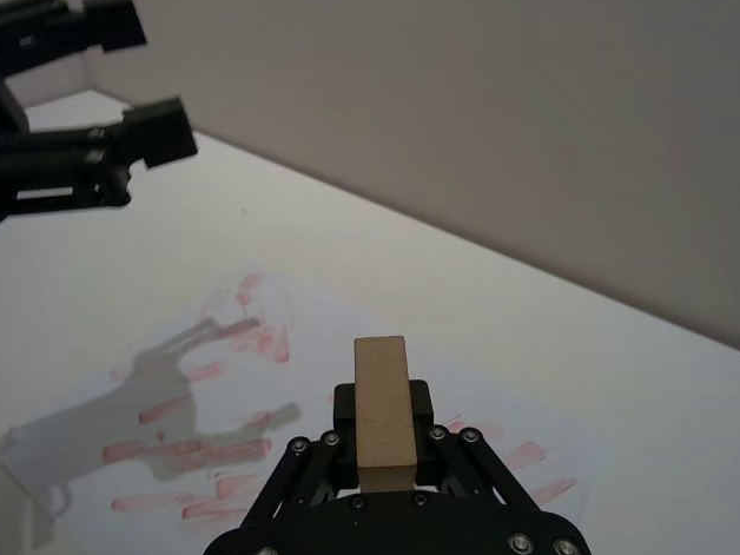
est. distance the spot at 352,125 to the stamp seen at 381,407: 33.8 cm.
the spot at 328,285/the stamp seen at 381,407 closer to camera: The stamp seen at 381,407.
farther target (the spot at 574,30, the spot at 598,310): The spot at 598,310.
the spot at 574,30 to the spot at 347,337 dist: 24.2 cm.
